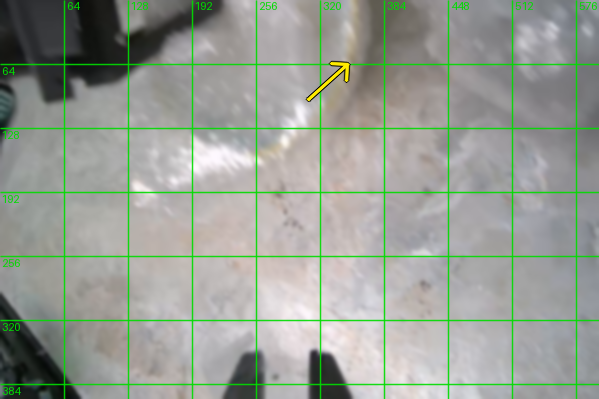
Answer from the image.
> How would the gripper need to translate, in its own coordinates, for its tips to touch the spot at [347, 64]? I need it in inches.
right by 1.3 / up by 1.9 / forward by 4.5
